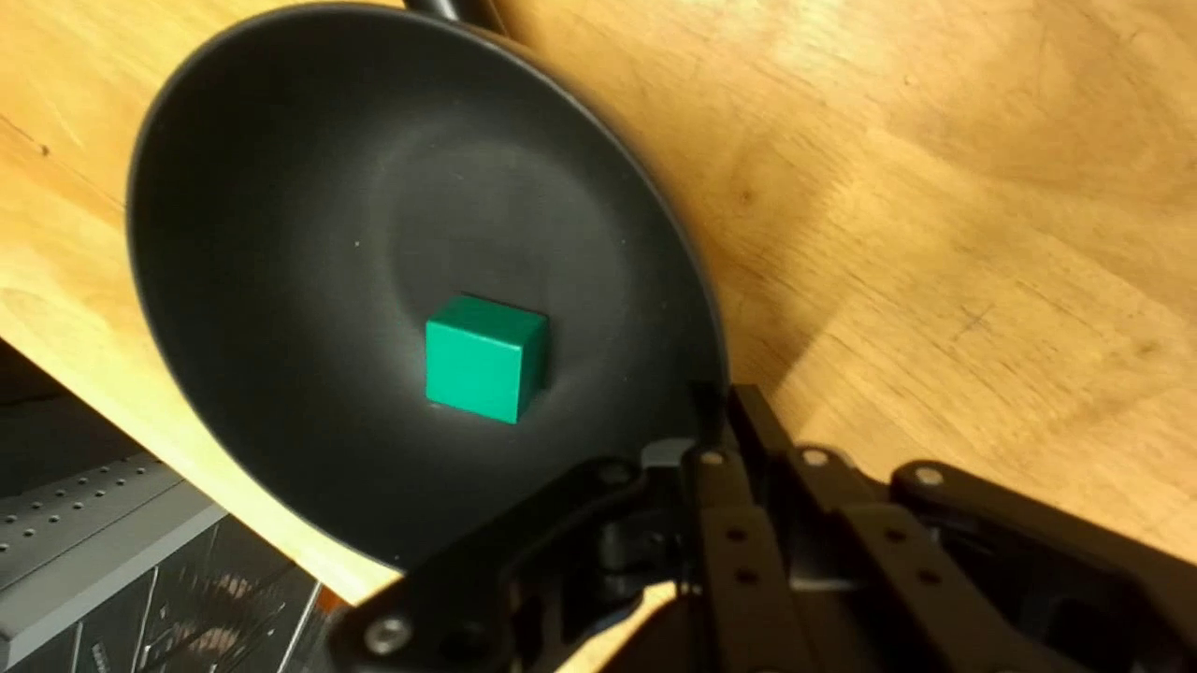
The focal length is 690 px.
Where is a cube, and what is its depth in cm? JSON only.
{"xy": [476, 365], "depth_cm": 23.9}
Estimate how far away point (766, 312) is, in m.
0.276
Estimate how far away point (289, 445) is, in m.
0.231
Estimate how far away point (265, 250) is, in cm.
22.0
